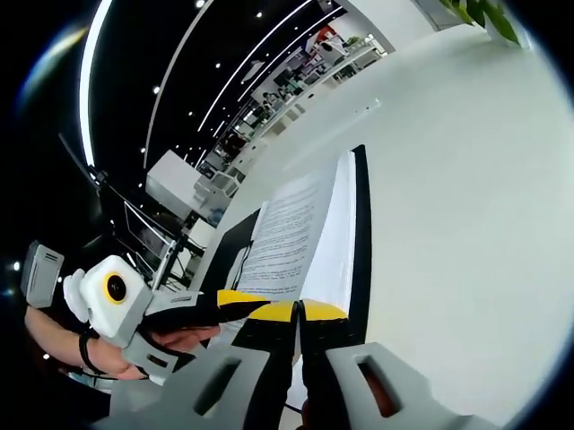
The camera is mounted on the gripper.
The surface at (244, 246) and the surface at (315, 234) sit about 21.7 centimetres from each other.
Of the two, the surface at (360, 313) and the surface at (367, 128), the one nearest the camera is the surface at (360, 313).
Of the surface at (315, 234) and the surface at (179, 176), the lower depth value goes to the surface at (315, 234).
